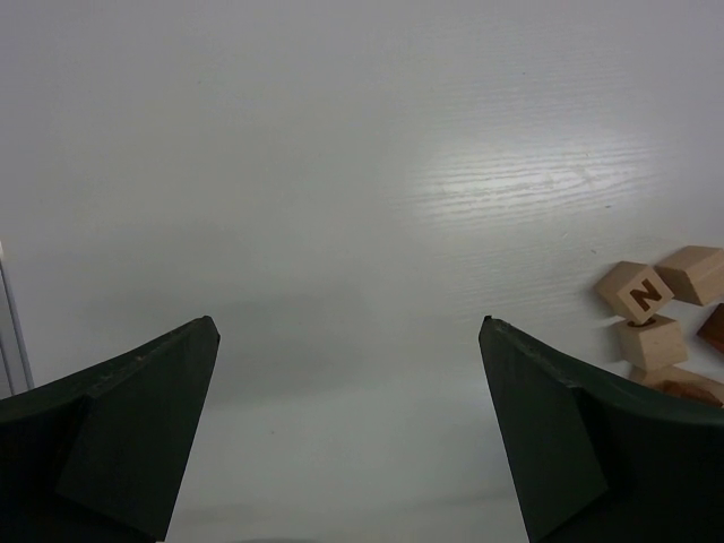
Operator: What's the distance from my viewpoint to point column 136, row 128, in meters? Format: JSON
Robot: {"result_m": 0.302}
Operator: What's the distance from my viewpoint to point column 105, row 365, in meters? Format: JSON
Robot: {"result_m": 0.100}
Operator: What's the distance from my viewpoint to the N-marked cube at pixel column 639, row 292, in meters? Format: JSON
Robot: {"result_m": 0.293}
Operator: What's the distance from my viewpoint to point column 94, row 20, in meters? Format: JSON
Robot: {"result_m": 0.293}
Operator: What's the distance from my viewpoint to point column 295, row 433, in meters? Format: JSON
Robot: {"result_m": 0.331}
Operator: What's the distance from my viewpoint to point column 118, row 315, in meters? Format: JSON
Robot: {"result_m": 0.317}
